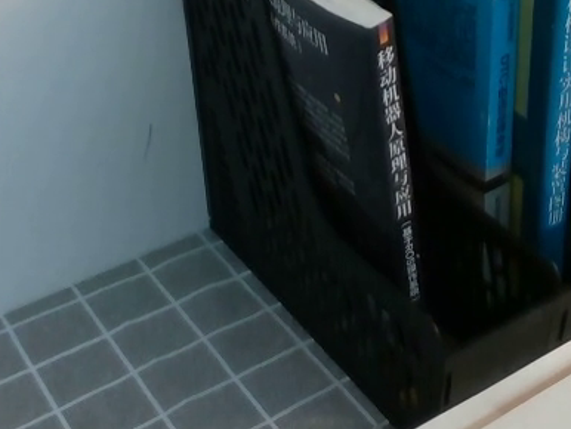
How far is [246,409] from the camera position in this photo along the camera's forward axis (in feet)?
1.828

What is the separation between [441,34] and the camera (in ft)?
1.641

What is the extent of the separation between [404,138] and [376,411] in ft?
0.645

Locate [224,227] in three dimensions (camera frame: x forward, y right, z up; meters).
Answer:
(0.676, -0.046, -0.009)

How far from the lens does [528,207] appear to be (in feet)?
1.717

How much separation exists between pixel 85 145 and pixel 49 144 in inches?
0.98

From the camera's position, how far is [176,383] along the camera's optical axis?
1.891 feet

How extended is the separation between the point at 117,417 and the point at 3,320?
129 millimetres

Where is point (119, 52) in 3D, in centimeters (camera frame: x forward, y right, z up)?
(58.6, -10.8, 10.5)

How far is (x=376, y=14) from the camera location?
1.309 ft

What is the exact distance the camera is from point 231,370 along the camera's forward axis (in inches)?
23.00

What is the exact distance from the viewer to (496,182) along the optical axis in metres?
0.521

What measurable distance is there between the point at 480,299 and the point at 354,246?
98mm

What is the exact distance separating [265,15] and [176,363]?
9.50 inches

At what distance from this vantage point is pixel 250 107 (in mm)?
547

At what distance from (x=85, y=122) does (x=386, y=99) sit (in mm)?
255

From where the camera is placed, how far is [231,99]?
56.9cm

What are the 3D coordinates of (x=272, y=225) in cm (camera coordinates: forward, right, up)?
(58.8, -0.8, -0.7)
